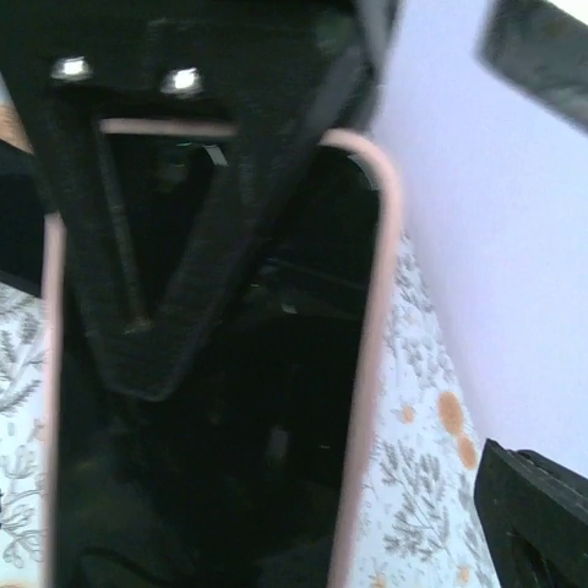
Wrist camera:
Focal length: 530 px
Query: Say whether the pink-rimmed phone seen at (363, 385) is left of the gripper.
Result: no
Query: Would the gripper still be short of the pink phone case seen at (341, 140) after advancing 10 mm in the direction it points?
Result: yes
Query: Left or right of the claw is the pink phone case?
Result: right
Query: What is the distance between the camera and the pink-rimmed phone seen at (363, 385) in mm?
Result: ~101 mm
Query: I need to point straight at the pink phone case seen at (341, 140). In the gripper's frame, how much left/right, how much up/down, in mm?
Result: right 16 mm / up 57 mm
